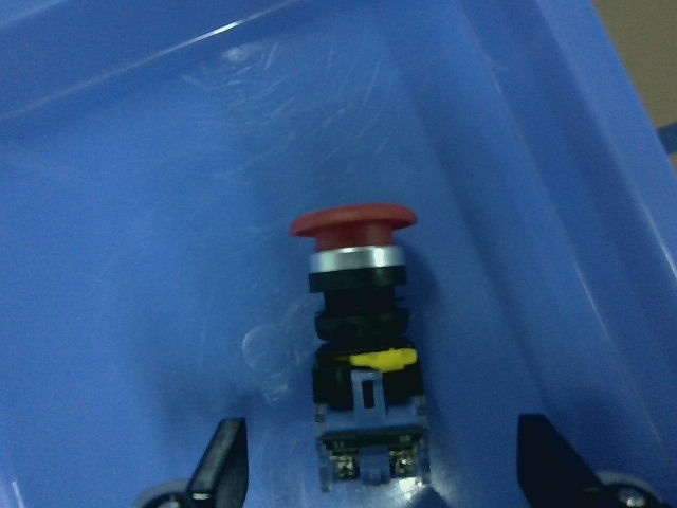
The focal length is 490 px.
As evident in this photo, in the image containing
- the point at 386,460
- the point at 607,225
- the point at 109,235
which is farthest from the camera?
the point at 109,235

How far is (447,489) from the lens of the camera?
156 millimetres

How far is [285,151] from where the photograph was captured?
17.2 cm

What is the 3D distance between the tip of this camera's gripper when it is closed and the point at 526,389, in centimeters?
5.0

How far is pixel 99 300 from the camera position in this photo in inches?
6.70

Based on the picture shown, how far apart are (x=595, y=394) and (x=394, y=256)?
0.272 ft

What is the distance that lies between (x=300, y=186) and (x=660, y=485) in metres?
0.149

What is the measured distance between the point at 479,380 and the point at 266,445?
74mm

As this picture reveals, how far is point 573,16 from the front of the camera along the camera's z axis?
0.145 m

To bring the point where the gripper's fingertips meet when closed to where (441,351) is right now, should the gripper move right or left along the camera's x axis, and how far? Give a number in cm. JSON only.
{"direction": "right", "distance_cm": 2.1}

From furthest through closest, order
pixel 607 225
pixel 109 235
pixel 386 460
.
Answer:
1. pixel 109 235
2. pixel 607 225
3. pixel 386 460

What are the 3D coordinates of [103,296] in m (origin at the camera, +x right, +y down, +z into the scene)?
(-0.083, 0.014, 0.170)

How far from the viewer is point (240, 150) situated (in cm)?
17.2

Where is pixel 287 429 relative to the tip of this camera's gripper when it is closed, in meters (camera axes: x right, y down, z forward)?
(-0.030, 0.000, 0.003)

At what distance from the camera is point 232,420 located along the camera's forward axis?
0.474ft

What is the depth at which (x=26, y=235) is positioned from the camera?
6.82 inches

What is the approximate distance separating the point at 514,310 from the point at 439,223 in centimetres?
3.8

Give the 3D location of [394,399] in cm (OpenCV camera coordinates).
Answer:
(1.4, 3.9, 13.2)

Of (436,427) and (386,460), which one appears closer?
(386,460)

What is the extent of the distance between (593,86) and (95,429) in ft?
0.633

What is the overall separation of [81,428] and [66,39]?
0.130 metres

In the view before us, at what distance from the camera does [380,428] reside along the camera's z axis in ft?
0.426

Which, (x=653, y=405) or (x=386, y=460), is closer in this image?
(x=386, y=460)

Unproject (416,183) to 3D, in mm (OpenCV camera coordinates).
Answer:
(26, -25, 169)

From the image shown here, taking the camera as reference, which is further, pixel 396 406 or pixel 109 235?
pixel 109 235

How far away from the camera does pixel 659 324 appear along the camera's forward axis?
14.7 cm
